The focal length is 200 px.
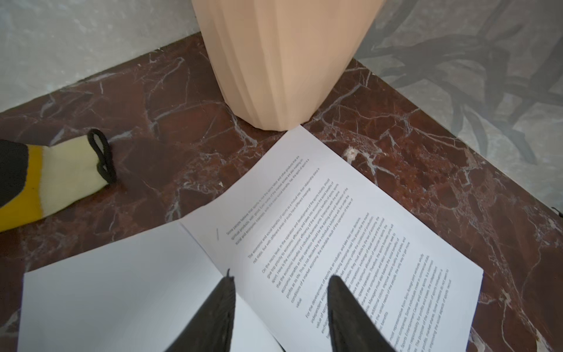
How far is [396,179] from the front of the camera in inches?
11.22

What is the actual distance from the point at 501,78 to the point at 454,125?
0.311 ft

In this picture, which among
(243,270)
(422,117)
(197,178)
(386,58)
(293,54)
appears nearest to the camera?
(293,54)

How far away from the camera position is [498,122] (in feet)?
1.14

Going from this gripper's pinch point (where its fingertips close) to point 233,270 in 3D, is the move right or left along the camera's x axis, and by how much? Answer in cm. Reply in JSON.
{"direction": "left", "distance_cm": 4.9}

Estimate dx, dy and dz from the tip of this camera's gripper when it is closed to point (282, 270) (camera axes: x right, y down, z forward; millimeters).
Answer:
(2, 46, 118)

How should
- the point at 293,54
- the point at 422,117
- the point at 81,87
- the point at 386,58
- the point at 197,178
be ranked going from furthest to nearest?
the point at 386,58
the point at 422,117
the point at 81,87
the point at 197,178
the point at 293,54

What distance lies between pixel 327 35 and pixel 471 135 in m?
0.41

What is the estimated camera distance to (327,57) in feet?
0.58

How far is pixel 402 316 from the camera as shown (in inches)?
8.38

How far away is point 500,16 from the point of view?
284 mm

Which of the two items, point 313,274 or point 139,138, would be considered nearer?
point 313,274

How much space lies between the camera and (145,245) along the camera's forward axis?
20.5cm

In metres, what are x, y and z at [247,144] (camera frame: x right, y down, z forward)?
(-0.045, -0.039, 0.272)

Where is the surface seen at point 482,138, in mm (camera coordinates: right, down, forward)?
(386, -65, 377)

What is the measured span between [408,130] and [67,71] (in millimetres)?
515

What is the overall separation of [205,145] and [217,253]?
0.13 metres

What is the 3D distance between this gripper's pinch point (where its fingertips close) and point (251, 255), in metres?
0.13

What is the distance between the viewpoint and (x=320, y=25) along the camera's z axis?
147mm

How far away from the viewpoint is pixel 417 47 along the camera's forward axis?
1.208 feet

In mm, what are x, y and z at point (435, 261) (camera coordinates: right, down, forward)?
(191, 100, 243)

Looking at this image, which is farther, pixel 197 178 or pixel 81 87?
pixel 81 87

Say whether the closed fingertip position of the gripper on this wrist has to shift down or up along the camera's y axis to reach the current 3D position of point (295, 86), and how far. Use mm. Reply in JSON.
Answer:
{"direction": "up", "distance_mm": 134}

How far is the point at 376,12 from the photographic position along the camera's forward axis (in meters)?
0.16

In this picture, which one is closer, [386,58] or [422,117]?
[422,117]

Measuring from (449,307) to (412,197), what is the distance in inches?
4.83

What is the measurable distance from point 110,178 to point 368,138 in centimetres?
33.9
